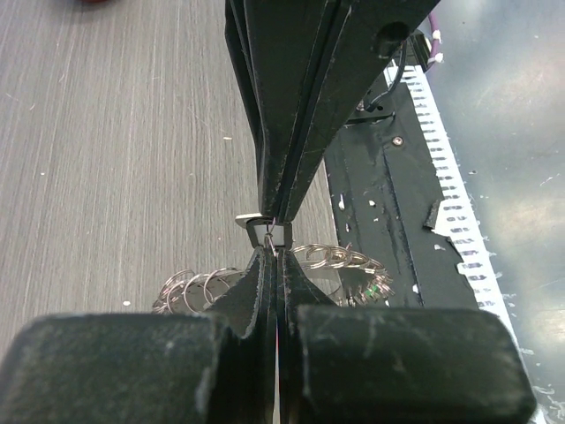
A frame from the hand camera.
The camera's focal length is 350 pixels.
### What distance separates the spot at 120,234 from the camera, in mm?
324 millimeters

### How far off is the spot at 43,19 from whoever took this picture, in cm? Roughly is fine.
45 centimeters

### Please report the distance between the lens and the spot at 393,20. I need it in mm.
79 millimeters

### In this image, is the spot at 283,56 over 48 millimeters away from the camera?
yes

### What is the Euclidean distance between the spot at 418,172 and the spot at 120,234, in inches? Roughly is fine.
11 inches

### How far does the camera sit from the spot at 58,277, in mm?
309 millimeters

